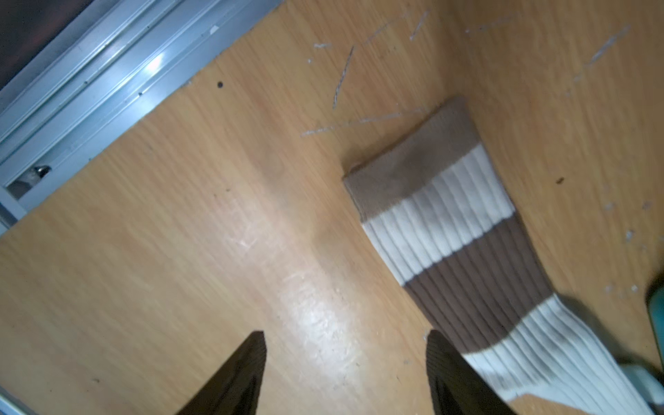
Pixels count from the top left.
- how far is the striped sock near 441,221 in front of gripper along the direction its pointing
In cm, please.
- That'd be 5.3 cm.
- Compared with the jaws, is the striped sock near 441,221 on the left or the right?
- Easy: right.
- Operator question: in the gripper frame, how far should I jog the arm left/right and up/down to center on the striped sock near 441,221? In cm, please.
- Move the gripper 6.0 cm to the right and 2.2 cm up.
